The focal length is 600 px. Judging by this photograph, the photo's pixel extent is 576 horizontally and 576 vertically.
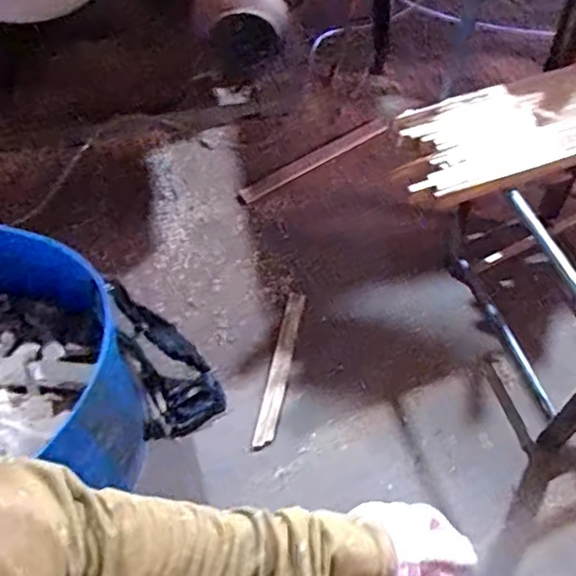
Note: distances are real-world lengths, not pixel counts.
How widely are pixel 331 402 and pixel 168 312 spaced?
452 mm

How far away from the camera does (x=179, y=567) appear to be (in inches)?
17.02

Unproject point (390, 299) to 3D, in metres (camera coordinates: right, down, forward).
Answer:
(0.260, 0.024, 1.524)

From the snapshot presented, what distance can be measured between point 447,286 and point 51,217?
3.571 feet

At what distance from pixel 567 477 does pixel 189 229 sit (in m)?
1.09

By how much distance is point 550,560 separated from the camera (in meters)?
1.23

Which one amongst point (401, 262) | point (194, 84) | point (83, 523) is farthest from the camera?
point (194, 84)

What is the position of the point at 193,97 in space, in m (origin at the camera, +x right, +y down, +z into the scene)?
(-0.271, -0.559, 1.764)

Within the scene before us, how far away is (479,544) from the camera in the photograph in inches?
48.75

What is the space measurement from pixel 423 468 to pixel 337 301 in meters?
0.43

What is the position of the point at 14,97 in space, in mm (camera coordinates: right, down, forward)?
(-717, -519, 1698)

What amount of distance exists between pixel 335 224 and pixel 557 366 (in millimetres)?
673

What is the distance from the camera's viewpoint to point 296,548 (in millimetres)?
456

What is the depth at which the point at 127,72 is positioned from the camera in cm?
168.9

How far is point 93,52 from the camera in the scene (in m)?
1.64

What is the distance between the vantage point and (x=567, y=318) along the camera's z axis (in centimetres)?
144.8

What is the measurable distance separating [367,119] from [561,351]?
912 millimetres

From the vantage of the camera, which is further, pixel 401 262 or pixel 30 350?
pixel 401 262

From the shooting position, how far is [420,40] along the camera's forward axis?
187.8 centimetres

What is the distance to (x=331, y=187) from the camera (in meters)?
1.70

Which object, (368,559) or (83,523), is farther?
(368,559)

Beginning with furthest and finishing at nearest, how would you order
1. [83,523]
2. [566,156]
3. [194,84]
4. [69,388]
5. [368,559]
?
[194,84] > [69,388] > [566,156] > [368,559] > [83,523]

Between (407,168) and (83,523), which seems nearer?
(83,523)
